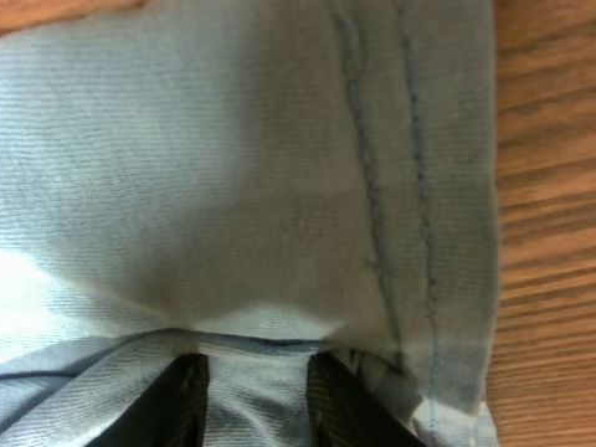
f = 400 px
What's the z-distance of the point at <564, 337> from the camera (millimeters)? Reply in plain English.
In this image, the depth of the point at <564, 337> is roughly 97 mm.
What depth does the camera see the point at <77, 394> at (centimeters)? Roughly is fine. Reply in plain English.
From the lens, the point at <77, 394> is about 9 cm away.
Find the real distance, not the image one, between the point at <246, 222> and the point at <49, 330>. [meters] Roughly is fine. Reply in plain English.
The distance separating the point at <246, 222> and the point at <49, 330> is roughly 0.05 m.
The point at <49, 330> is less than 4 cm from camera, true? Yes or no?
no
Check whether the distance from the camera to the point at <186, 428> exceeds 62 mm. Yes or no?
yes
